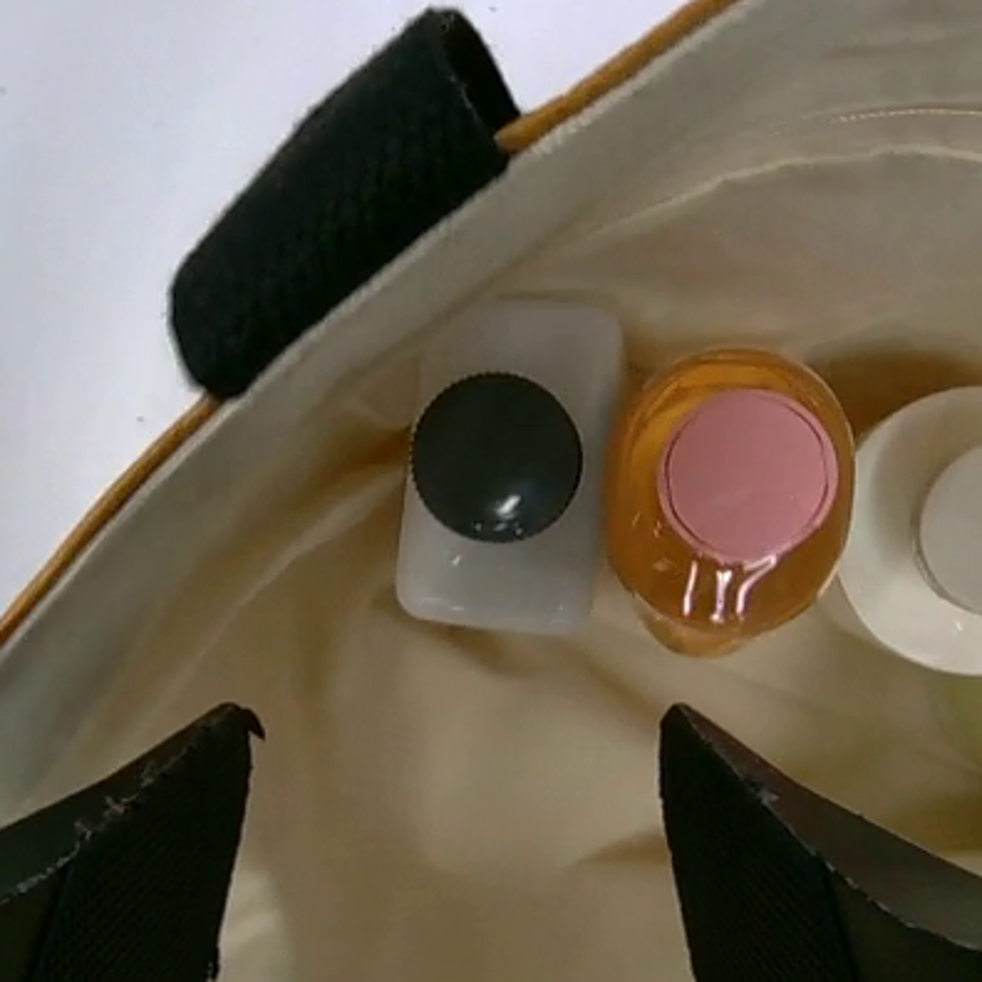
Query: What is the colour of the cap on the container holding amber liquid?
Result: Pink
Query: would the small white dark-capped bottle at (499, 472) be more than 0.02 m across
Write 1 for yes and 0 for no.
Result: 1
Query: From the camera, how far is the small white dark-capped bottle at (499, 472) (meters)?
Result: Approximately 0.204 m.
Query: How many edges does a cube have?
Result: Twelve edges
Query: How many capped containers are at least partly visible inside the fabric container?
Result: There are three capped containers at least partly visible.
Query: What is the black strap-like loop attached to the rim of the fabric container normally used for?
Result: It is normally used as a handle for lifting or carrying the container.
